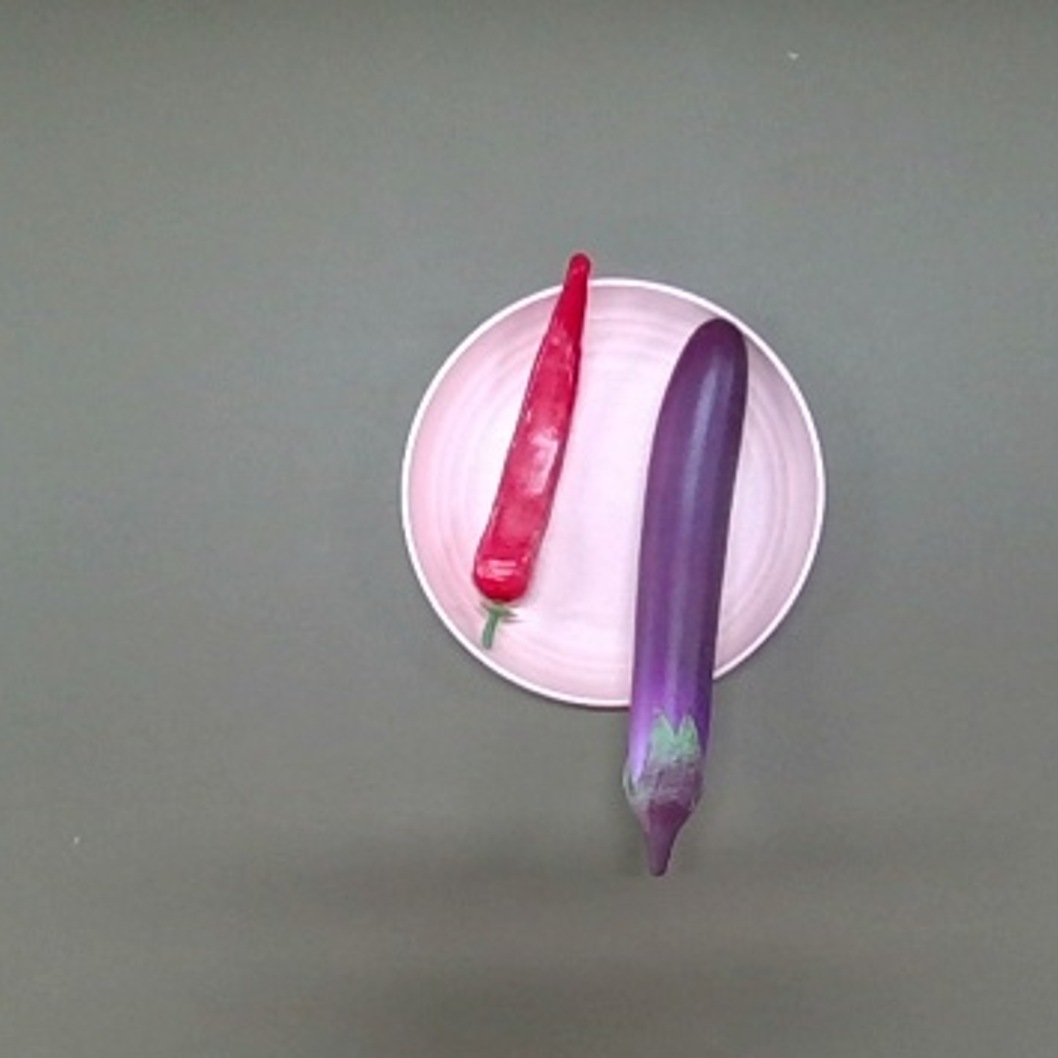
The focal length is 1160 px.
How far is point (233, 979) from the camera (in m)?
0.595
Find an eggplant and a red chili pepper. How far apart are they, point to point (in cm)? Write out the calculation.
Eggplant: at (701, 415), depth ~ 50.5 cm
Red chili pepper: at (529, 481), depth ~ 54.0 cm
Offset across the image ~ 7.9 cm
Depth offset = 54.0 - 50.5 = 3.5 cm
Straight-line distance = sqrt(offset across the image**2 + depth offset**2) = sqrt(7.9**2 + 3.5**2) = 8.6 cm
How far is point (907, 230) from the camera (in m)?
0.546
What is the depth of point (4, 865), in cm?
59.4
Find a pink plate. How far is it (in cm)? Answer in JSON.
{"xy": [561, 645], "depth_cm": 56.6}
